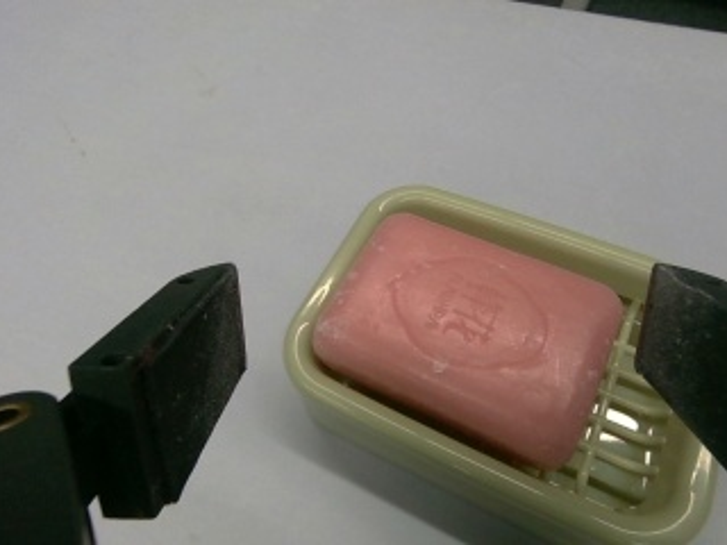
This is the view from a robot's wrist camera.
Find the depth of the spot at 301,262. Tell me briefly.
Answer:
Estimated at 21 centimeters.
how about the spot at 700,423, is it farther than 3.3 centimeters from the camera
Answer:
Yep.
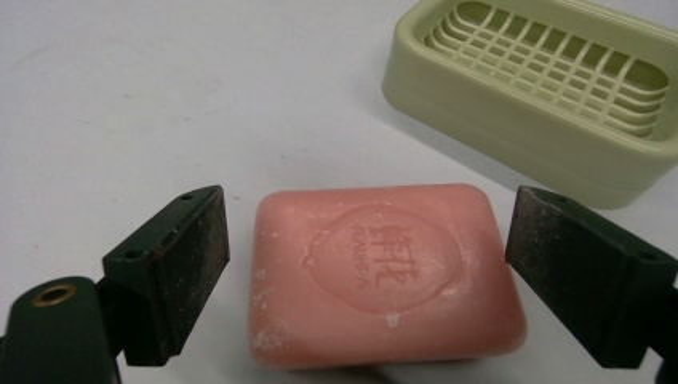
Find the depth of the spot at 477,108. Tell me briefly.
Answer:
Estimated at 14 centimeters.
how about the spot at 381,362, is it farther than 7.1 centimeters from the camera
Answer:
Yep.
